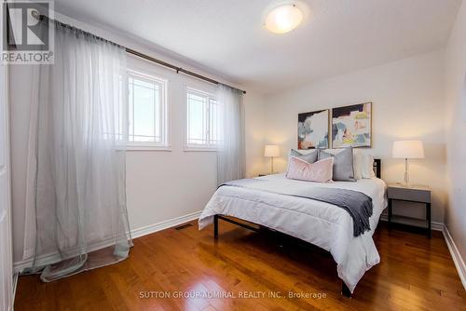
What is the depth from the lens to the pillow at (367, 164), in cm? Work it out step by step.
Edges: (367, 154), (368, 178)
True size across the view: about 34.2 cm
Apparent size = sqrt((368 - 367)^2 + (178 - 154)^2) = 24 px
Focal length: about 190 px
Distance from the camera = focal length * true size / apparent size = 190 * 34.2 / 24 = 270.8 cm
